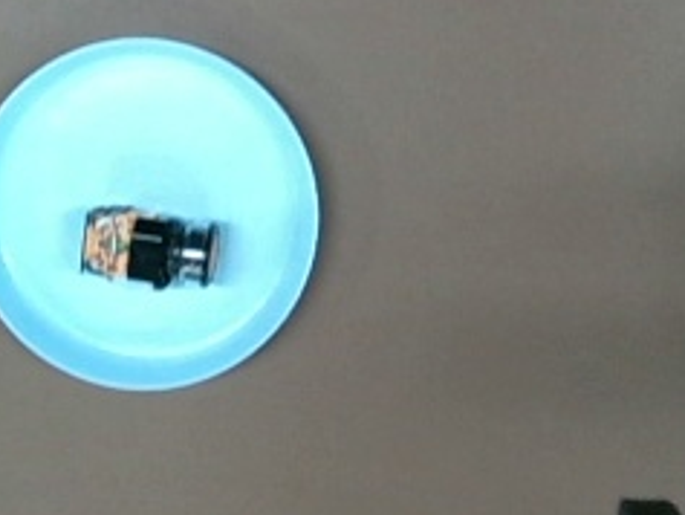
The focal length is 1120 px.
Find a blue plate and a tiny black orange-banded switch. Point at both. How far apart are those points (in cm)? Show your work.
Blue plate: pixel (131, 122), depth ≈ 59.8 cm
Tiny black orange-banded switch: pixel (131, 241), depth ≈ 57.5 cm
Gap in the image plane ≈ 6.1 cm
Depth gap = 59.8 - 57.5 = 2.3 cm
Straight-line distance = sqrt(gap in the image plane^2 + depth gap^2) = sqrt(6.1^2 + 2.3^2) = 6.5 cm
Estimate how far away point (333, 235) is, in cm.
60.6
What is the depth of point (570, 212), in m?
0.604
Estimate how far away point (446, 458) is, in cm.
61.5
